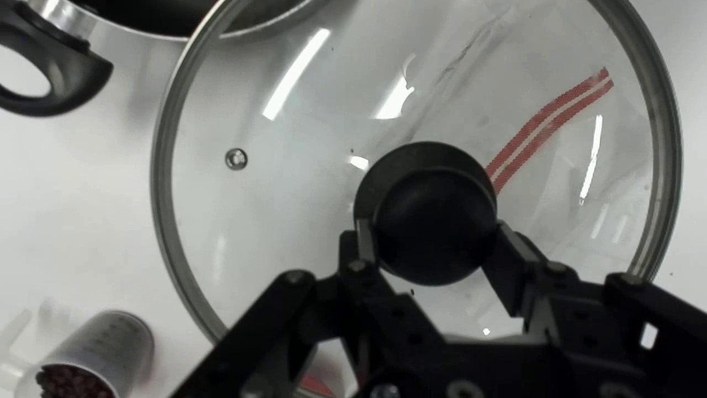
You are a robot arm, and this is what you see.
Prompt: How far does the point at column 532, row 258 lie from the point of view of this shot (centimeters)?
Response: approx. 13.4 cm

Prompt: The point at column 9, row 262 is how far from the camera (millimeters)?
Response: approx. 394 mm

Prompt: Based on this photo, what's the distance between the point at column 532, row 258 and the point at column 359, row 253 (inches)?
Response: approx. 2.3 in

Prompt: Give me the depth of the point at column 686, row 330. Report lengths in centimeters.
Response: approx. 9.9 cm

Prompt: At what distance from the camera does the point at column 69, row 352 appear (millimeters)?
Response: approx. 340 mm

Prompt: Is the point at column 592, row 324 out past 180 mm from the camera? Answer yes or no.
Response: no

